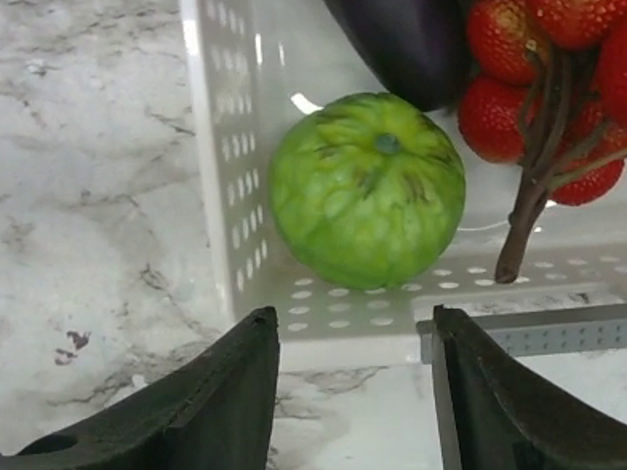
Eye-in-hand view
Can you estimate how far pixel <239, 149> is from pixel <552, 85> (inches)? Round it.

~4 inches

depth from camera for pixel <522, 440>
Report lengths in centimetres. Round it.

~7 centimetres

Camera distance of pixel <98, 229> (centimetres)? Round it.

~29 centimetres

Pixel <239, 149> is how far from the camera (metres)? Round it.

~0.23 metres

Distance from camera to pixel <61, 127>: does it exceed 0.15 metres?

Yes

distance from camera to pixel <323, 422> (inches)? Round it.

~12 inches

